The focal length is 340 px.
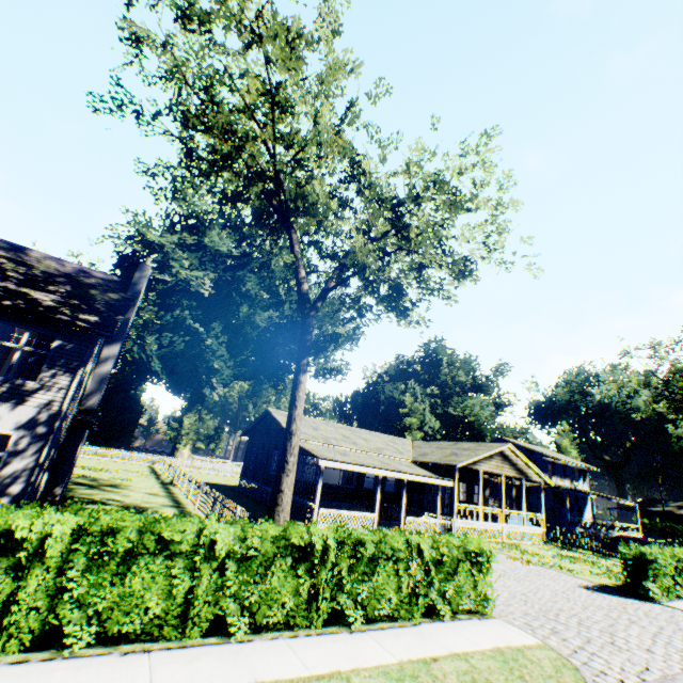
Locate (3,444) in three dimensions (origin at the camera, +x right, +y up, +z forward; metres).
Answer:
(-12.33, -3.76, 12.47)

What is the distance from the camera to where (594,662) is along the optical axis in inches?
290

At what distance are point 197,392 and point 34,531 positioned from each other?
1883 inches

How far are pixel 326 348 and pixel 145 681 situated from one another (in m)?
48.6

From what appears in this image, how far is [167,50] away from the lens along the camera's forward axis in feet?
52.7

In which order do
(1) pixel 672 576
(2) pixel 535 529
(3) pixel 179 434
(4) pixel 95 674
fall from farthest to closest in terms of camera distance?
(3) pixel 179 434 > (2) pixel 535 529 > (1) pixel 672 576 > (4) pixel 95 674

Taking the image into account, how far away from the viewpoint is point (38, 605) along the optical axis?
16.0 ft

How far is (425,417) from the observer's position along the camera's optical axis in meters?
56.5

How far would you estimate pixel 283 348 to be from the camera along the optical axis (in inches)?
2047

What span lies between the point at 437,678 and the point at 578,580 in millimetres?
14456

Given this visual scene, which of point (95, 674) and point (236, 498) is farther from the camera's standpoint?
point (236, 498)

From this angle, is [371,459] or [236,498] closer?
[371,459]

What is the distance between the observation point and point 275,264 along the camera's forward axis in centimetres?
5019

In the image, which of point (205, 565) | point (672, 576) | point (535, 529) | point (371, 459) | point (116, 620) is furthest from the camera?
point (535, 529)

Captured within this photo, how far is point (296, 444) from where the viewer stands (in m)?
11.3

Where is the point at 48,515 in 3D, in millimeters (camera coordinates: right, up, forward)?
(-4423, -2635, 5156)

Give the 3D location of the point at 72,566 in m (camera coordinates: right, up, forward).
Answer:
(-4.23, -3.53, 5.36)

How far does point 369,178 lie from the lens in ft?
49.8

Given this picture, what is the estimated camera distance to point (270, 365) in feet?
167

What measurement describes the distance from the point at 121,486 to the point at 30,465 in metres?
10.3

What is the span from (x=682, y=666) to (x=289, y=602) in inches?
367

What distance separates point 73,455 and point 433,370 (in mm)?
59759

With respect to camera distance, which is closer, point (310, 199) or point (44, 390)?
point (44, 390)
